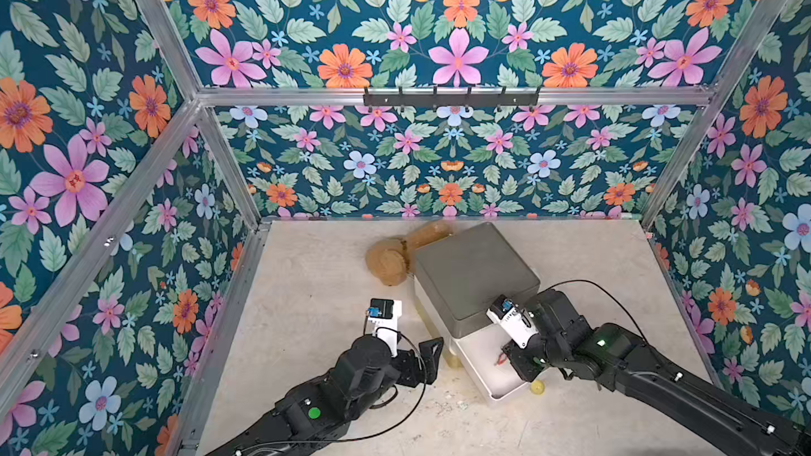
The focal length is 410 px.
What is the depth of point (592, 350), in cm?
56.2
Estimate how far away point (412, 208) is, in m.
1.245
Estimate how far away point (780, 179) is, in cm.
79.9
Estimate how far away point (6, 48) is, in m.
0.554
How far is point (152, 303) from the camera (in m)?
0.844
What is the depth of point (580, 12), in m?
0.825
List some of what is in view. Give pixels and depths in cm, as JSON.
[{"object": "brown plush teddy bear", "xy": [392, 259], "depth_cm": 99.3}]
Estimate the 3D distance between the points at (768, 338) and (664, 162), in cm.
50.8
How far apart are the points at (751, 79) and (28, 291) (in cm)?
135.3
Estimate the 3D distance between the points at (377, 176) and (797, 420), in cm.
106.6
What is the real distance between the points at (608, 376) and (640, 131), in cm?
75.2
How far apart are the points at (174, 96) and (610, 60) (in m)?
0.964
